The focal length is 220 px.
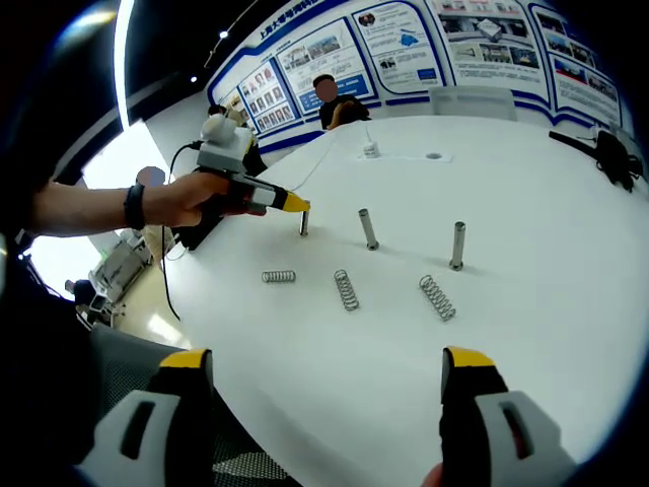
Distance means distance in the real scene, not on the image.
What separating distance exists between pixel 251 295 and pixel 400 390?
0.236 metres

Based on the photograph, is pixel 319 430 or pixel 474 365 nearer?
pixel 474 365

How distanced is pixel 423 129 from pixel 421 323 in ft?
2.382

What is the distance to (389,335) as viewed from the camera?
0.612ft

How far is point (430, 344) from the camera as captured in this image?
0.164 metres

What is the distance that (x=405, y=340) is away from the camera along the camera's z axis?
177 mm

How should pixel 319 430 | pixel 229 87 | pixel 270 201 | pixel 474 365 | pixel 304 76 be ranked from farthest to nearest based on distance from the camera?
pixel 229 87
pixel 304 76
pixel 270 201
pixel 319 430
pixel 474 365

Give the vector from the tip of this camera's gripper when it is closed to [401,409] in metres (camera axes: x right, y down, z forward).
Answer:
(0.055, 0.066, 0.006)

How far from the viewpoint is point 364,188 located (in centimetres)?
41.4

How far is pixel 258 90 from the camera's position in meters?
2.555

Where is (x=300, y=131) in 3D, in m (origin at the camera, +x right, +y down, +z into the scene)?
(-0.409, -1.774, 2.778)

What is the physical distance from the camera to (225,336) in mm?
253

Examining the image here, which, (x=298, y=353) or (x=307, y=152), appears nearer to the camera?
(x=298, y=353)

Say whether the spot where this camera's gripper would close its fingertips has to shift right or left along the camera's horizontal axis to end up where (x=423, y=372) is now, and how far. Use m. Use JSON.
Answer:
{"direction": "right", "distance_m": 0.077}

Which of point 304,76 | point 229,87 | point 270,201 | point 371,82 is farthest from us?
point 229,87

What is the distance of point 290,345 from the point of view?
0.215 meters

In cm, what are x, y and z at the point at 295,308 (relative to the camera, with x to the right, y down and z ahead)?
(-4.0, 7.0, 25.1)

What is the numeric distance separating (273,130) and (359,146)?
3.104m

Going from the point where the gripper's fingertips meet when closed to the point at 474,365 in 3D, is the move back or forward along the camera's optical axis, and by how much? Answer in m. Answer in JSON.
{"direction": "back", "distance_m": 0.050}

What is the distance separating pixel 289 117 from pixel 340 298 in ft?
10.626

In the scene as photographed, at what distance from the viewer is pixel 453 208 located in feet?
0.923

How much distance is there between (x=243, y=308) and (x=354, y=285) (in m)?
0.161

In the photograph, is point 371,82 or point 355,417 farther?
point 371,82

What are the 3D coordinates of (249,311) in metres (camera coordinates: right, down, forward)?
(-0.108, 0.083, 0.273)

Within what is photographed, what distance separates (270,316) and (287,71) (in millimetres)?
3098

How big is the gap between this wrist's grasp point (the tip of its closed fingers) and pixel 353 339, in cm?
7.9

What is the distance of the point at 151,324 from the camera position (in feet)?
5.431
